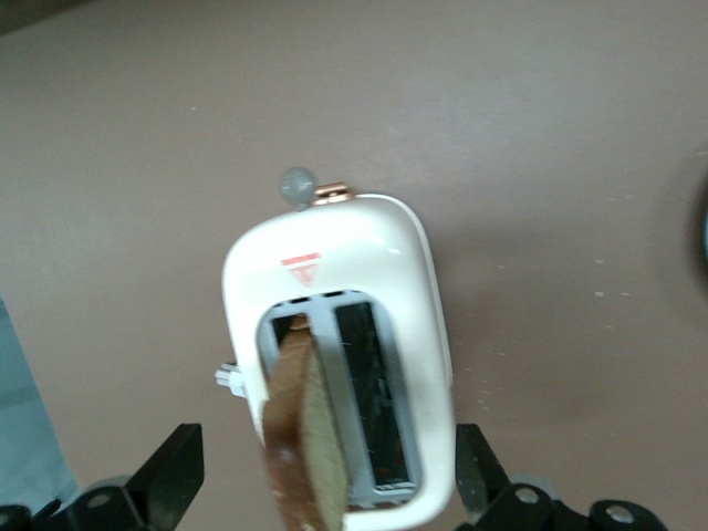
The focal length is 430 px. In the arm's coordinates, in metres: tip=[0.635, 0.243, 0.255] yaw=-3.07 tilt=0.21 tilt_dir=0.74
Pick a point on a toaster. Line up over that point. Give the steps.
Toaster: at (414, 282)
Where the gripper would land: (369, 332)
Offset right in the picture ≈ 0.028 m
Offset up in the picture ≈ 0.033 m
Picture right, in the arm's axes = (cos(yaw), sin(yaw)) = (cos(-3.07), sin(-3.07)) = (-0.997, -0.072)
Picture up, in the arm's axes = (-sin(yaw), cos(yaw)) = (0.072, -0.997)
Move = offset right × picture right + offset up × picture up = 0.028 × (-0.997, -0.072) + 0.033 × (0.072, -0.997) = (-0.026, -0.035) m
New position = tip + move = (0.635, 0.243) + (-0.026, -0.035) = (0.609, 0.208) m
Length of the move = √((-0.026)² + (-0.035)²) = 0.044 m
Lined up before moving (within 0.02 m)? 0.044 ≥ 0.02, so no
